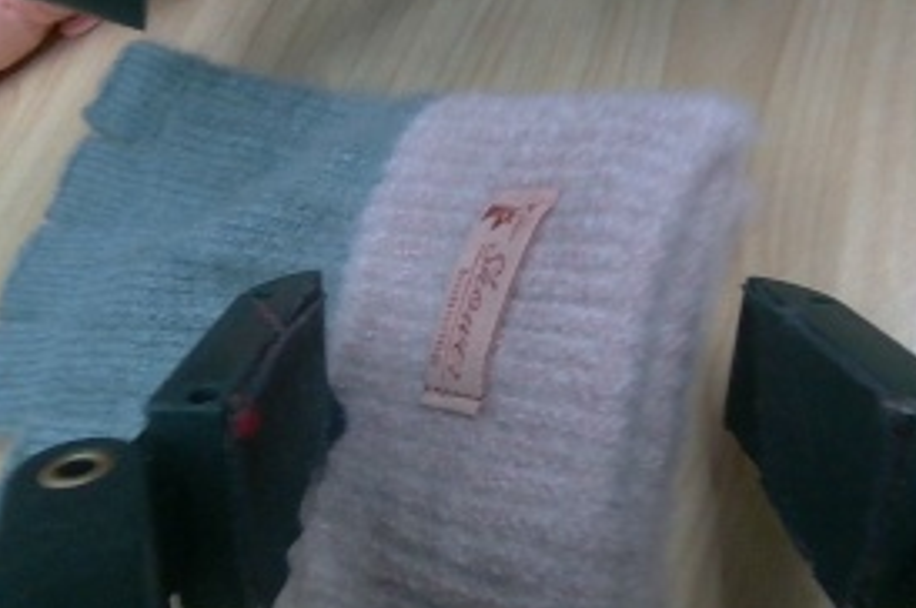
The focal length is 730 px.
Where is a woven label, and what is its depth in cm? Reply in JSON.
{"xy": [493, 258], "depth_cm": 11.9}
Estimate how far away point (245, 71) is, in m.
0.181
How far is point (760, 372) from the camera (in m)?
0.086
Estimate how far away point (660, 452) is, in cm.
10.6
